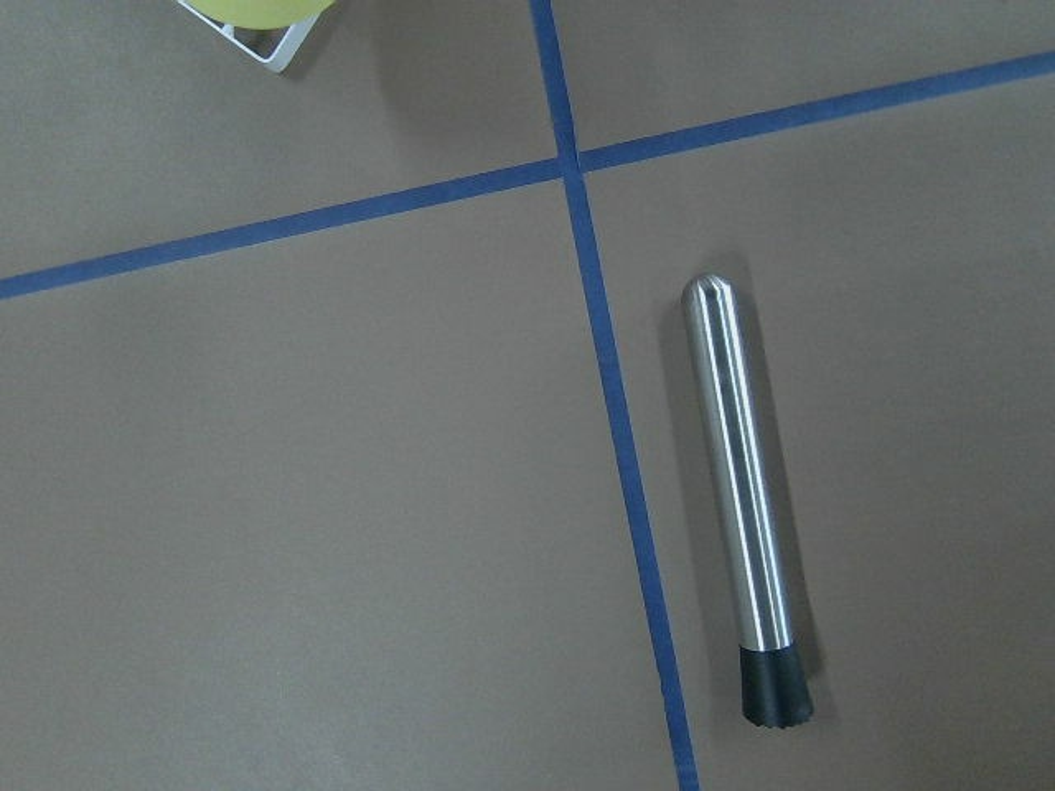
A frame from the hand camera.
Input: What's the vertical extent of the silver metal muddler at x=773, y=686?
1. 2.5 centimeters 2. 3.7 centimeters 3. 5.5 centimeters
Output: 1
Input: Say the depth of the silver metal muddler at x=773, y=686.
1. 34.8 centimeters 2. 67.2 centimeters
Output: 1
